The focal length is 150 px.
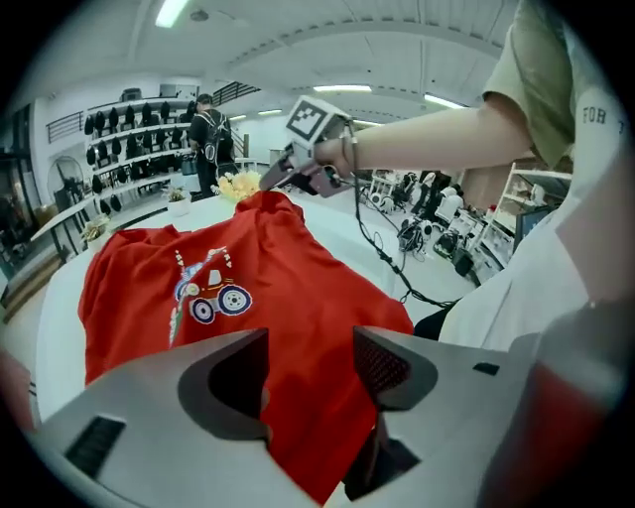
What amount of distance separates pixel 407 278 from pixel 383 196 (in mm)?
2510

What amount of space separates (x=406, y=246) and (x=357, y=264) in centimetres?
206.2

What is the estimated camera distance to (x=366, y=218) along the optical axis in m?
2.971

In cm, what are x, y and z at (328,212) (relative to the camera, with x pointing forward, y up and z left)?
(49.1, 13.9, -4.9)

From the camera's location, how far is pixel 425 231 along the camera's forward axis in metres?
2.191

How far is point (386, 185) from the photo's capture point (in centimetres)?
362.0

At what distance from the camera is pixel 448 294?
1490 millimetres

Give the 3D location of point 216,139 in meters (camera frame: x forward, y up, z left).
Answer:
(1.128, 1.165, 0.986)

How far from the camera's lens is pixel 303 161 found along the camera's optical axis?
0.690ft

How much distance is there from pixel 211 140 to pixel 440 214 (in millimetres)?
4879

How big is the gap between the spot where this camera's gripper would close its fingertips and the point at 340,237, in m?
0.287

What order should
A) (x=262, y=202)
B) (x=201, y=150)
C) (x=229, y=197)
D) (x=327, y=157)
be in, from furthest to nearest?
(x=201, y=150)
(x=229, y=197)
(x=262, y=202)
(x=327, y=157)

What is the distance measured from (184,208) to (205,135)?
4.931 ft

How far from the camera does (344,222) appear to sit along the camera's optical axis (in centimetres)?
44.9

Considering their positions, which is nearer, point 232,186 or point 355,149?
point 355,149

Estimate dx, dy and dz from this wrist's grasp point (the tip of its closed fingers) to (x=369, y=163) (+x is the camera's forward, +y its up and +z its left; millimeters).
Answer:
(80, 186, -72)

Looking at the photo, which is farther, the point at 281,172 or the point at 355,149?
the point at 281,172

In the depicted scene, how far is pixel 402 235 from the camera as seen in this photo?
78.24 inches

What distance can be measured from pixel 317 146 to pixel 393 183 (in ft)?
14.094

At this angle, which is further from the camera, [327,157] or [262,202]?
[262,202]

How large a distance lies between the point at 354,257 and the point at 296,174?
0.205 meters

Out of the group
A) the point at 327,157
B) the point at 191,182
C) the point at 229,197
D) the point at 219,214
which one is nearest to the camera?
the point at 327,157

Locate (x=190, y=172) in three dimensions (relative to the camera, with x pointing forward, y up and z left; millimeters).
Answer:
(1502, 1099, 1659)

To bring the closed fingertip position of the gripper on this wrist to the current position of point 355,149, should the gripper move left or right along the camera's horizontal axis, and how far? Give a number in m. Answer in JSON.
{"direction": "right", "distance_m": 0.051}

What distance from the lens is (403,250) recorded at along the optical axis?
2089 mm

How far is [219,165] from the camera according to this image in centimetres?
127.5
